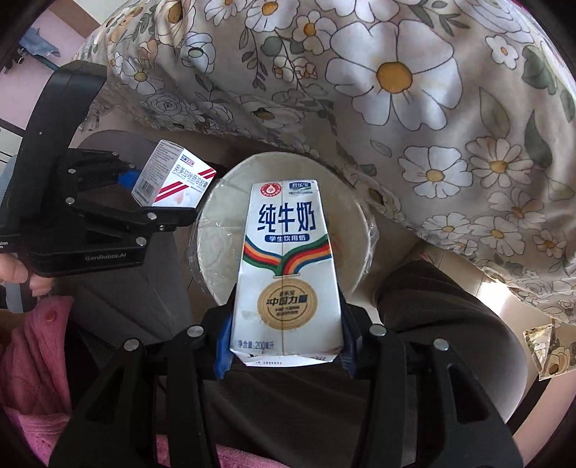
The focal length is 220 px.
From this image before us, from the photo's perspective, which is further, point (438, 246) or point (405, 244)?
point (405, 244)

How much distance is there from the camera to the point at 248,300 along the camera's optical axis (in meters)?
0.10

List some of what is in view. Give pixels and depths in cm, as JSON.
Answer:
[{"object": "white milk carton", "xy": [288, 269], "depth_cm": 10.8}, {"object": "bin", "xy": [219, 229], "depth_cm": 35.8}]

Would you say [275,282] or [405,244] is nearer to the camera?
[275,282]

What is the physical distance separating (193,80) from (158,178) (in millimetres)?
137

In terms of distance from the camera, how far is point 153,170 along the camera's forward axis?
0.472 ft

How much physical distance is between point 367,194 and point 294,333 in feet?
0.73

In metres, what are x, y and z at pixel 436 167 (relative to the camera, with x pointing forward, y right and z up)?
(0.129, 0.111, 0.050)

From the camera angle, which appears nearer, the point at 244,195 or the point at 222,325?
the point at 222,325

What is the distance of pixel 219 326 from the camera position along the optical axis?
0.270 ft

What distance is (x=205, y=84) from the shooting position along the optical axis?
0.19 meters

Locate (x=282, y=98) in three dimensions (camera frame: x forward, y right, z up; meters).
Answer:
(0.162, -0.003, 0.116)

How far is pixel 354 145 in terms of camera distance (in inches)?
6.88

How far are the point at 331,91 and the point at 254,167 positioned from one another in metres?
0.22

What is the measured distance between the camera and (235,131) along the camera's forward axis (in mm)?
315

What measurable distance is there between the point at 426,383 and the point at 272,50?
0.659 feet

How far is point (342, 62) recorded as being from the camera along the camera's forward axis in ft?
0.32

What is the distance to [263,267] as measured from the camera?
0.361 ft
